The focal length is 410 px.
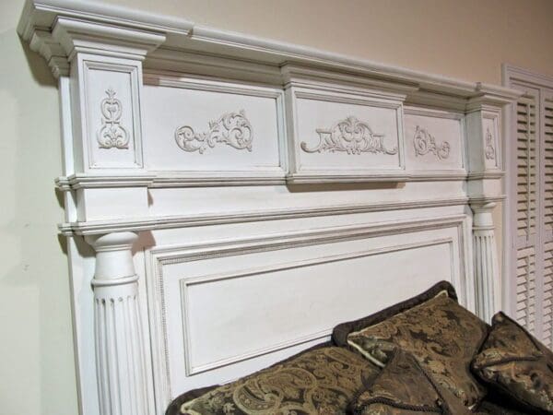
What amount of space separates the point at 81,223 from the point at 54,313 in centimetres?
27

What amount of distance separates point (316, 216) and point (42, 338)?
900mm

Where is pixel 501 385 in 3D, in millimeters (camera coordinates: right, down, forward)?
(722, 568, 1315)

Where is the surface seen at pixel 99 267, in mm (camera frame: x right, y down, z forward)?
(-432, 147, 1000)

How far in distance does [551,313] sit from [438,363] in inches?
70.3

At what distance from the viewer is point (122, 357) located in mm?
980

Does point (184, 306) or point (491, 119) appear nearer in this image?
point (184, 306)

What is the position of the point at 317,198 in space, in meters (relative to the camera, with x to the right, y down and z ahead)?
(0.15, -0.03, 1.48)

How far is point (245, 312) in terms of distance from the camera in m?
1.30

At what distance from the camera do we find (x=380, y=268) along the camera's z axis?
1668 mm

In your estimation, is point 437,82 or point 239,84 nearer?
point 239,84

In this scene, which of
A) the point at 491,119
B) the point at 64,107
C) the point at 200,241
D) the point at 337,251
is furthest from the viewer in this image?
the point at 491,119

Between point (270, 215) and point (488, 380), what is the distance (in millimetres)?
886

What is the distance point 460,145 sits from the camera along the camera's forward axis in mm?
2029

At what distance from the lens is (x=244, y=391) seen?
103 centimetres

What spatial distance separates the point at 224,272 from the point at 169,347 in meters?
0.26

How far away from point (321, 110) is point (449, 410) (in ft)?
3.27

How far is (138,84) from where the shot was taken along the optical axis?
102 cm

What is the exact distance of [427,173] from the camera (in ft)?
6.00

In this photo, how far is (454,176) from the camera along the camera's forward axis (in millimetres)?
1959

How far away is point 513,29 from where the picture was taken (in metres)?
2.40

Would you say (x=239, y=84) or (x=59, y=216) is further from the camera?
(x=239, y=84)

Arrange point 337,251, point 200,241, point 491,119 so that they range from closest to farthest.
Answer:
point 200,241, point 337,251, point 491,119
